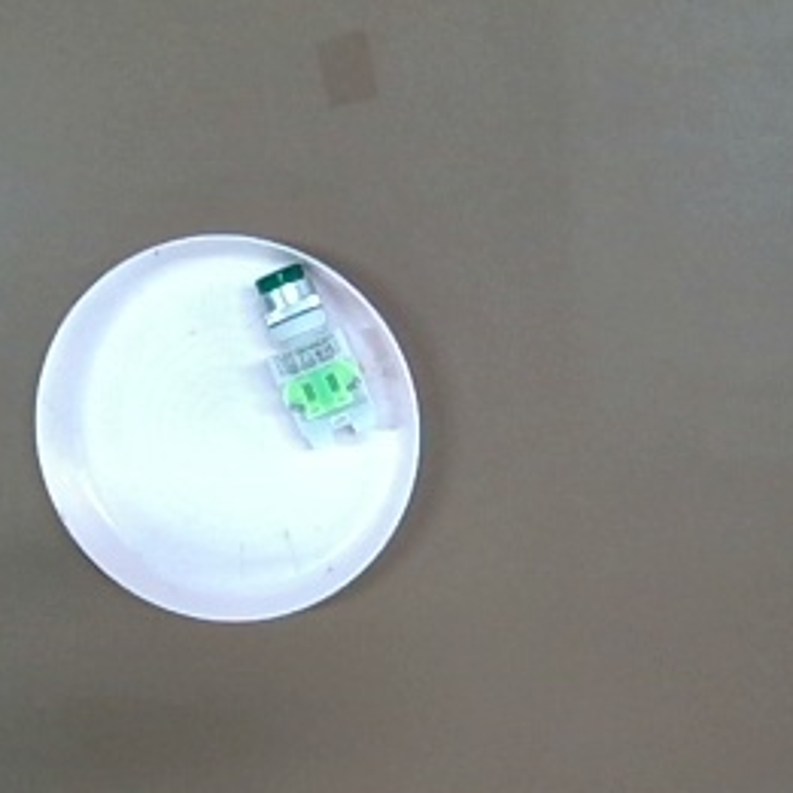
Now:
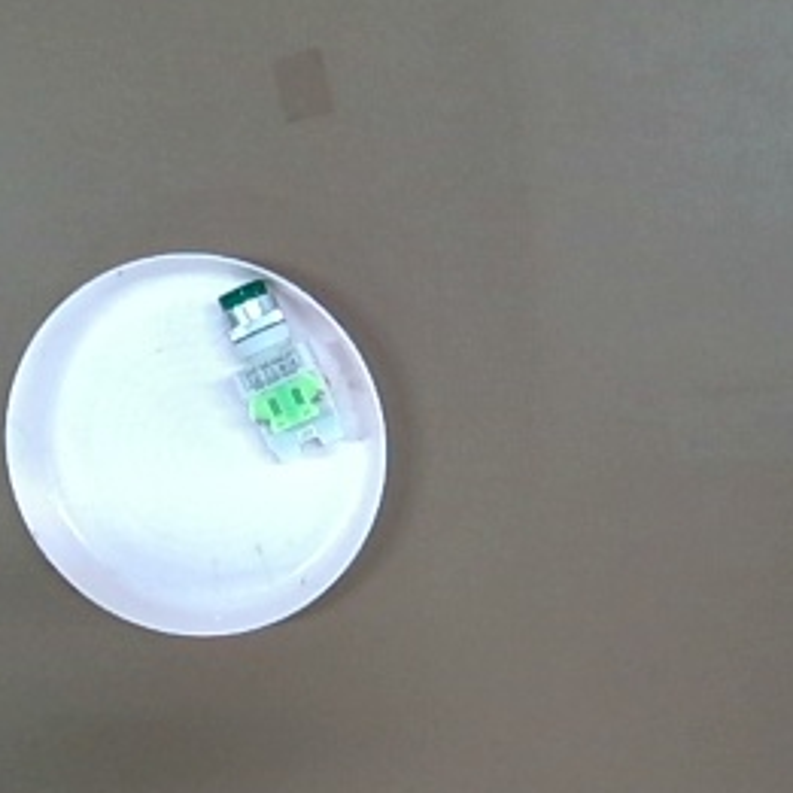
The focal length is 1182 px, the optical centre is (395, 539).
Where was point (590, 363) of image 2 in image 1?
[627, 358]
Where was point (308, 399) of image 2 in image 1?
[343, 386]
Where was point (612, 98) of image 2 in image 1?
[658, 92]
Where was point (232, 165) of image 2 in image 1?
[273, 147]
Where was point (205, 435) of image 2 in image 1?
[236, 419]
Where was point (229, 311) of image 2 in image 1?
[265, 294]
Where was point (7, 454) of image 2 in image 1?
[36, 432]
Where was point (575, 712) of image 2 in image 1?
[599, 708]
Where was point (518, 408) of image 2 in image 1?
[552, 401]
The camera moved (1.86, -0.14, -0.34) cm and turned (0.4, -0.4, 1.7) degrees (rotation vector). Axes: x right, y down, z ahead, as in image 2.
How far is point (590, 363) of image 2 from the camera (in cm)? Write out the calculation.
In image 1: (627, 358)
Lens distortion: small
Without the rotation = (627, 358) rotated by (-0.4, 0.4, -1.7) degrees = (630, 359)
Parallax in x = 630 - 590 = 40 px
Pixels from centre = 630 - 395 = 235 px
Depth = (focal length · move right - pixels from centre · move ahead) / parallax = (1182 · 1.86 - 235 · (-0.34)) / 40 = (2198.52 - (-79.9)) / 40 = 2278.42 / 40 = 57.0 cm
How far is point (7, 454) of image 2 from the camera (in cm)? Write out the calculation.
In image 1: (36, 432)
Lens distortion: small
Without the rotation = (36, 432) rotated by (-0.4, 0.4, -1.7) degrees = (42, 451)
Parallax in x = 42 - 7 = 35 px
Pixels from centre = 42 - 395 = -353 px
Depth = (focal length · move right - pixels from centre · move ahead) / parallax = (1182 · 1.86 - (-353) · (-0.34)) / 35 = (2198.52 - 120.02) / 35 = 2078.5 / 35 = 59.4 cm
